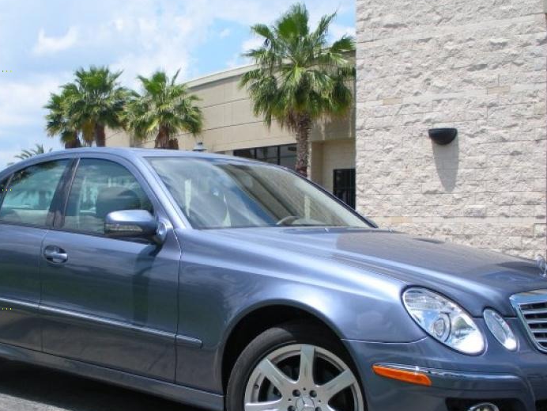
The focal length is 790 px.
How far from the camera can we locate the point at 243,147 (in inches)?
1170

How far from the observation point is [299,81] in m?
24.1

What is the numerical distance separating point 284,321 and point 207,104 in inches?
1115

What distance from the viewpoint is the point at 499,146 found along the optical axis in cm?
1412

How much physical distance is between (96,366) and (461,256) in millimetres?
2077

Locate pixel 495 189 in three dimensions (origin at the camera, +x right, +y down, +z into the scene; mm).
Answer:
(3952, -281, 14198)

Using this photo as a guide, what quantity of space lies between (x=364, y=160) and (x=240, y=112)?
1447 centimetres

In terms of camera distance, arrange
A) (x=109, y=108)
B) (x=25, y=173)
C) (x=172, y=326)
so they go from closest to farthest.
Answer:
1. (x=172, y=326)
2. (x=25, y=173)
3. (x=109, y=108)

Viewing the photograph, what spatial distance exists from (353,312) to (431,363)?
0.39m

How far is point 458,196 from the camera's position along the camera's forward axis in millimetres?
14609

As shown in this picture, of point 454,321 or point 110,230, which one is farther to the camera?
point 110,230

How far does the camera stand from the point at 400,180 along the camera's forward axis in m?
15.4

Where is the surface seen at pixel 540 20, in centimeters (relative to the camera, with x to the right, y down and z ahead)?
(457, -316, 1371)

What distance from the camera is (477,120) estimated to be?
14331 millimetres

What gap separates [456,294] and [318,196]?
6.64 feet

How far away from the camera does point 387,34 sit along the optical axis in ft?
50.6

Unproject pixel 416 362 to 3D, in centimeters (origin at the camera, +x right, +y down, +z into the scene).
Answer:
(57, 63, 318)

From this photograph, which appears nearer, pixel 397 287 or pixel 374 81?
pixel 397 287

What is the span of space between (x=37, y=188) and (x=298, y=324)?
243cm

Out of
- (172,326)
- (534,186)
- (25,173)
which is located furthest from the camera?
(534,186)

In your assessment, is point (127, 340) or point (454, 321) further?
point (127, 340)

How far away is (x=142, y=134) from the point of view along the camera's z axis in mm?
32484

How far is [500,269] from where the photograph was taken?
12.6 feet
